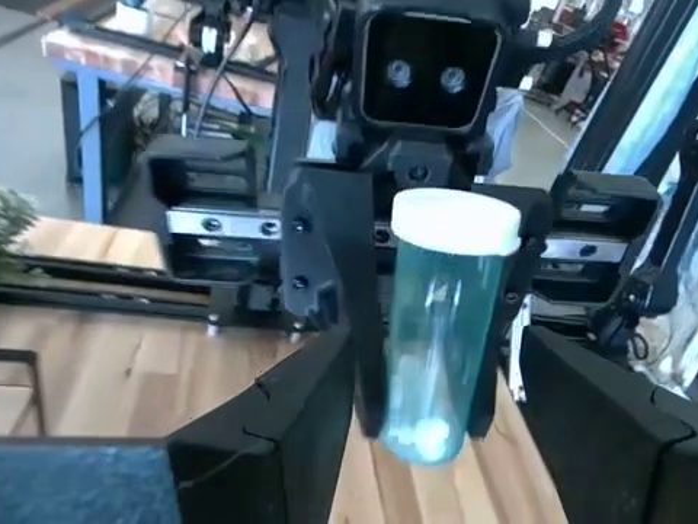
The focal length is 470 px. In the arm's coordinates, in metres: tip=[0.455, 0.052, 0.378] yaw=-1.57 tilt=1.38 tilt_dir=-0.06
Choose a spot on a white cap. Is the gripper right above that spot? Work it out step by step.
White cap: at (457, 223)
Spot straight below the gripper: (407, 439)
Gap right in the image: about -0.003 m
Gap up in the image: about 0.023 m
Image right, in the arm's axes = (cos(yaw), sin(yaw)) = (cos(-1.57), sin(-1.57)) = (0.001, -1.000)
Image up, in the arm's axes = (-sin(yaw), cos(yaw)) = (1.000, 0.001)
Move = gap right * image right + gap up * image up = -0.003 * (0.001, -1.000) + 0.023 * (1.000, 0.001) = (0.023, 0.003) m
Target = tip + move = (0.455, 0.052) + (0.023, 0.003) = (0.478, 0.055) m
Distance to move = sqrt(0.023^2 + 0.003^2) = 0.023 m
Lined up (within 0.02 m)? 0.023 >= 0.02, so no
